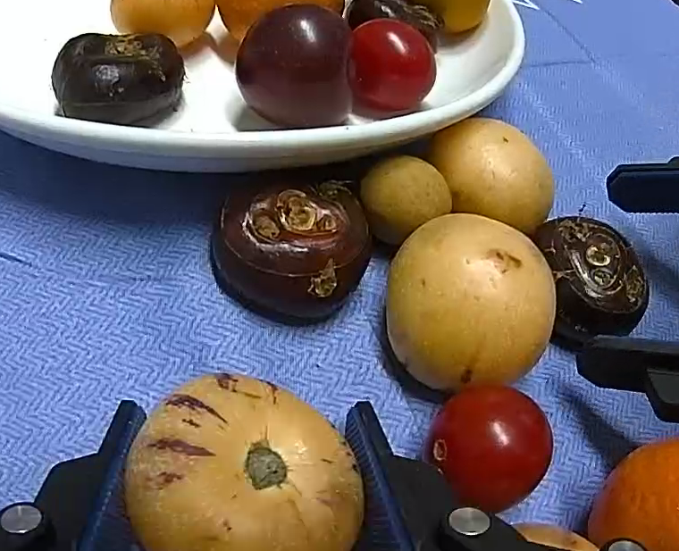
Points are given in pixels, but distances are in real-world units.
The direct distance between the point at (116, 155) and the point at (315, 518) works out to 0.101 m.
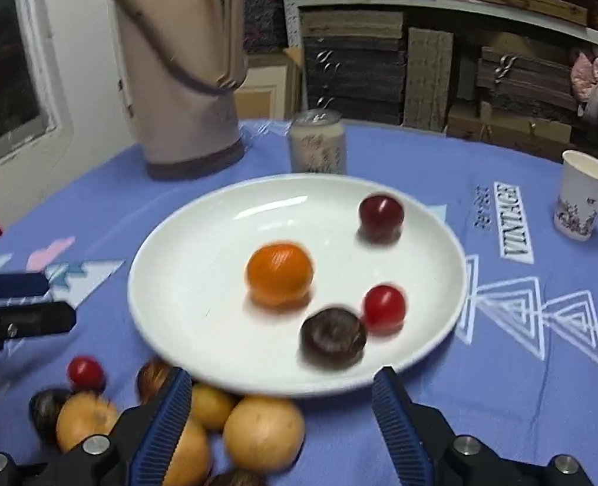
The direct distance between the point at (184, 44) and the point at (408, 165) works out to 0.336 m.
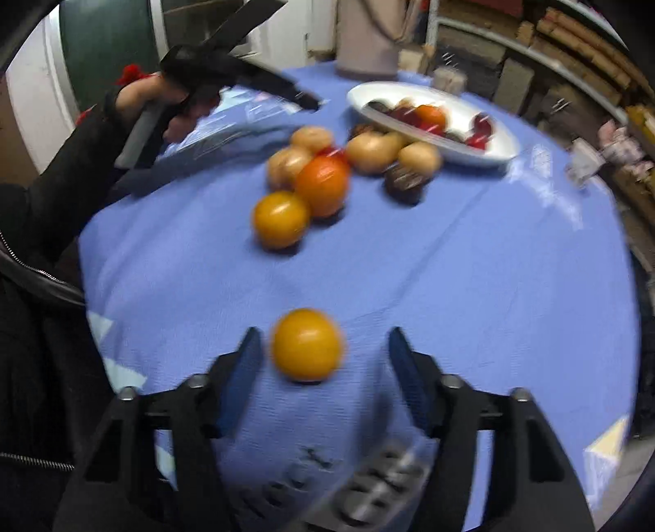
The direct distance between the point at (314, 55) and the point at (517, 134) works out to 1.476 m.
